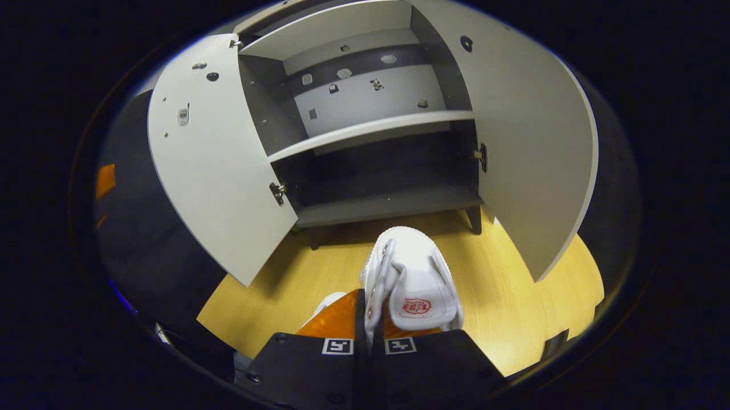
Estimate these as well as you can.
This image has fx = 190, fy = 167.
please estimate depth for the bottom shelf at (388,206)
(Unit: cm) Roughly is fine.
approximately 42 cm
Give the depth of the shoe cabinet at (371,131) relative to the camera. (Unit: cm) Roughly is fine.
approximately 31 cm
Is pixel (255,296) less than 20 cm away from where the picture was taken? (Y/N)
N
I want to know how far pixel (243,312) is from the shoe cabinet at (371,131). (Unit: cm) Roughly is fine.
approximately 61 cm
For this image, is the camera closer to pixel (372,331) or not, when compared with pixel (274,113)? (Y/N)
Y
Estimate how far from the lens pixel (284,317) is. (Unit: cm) Roughly is fine.
approximately 33 cm
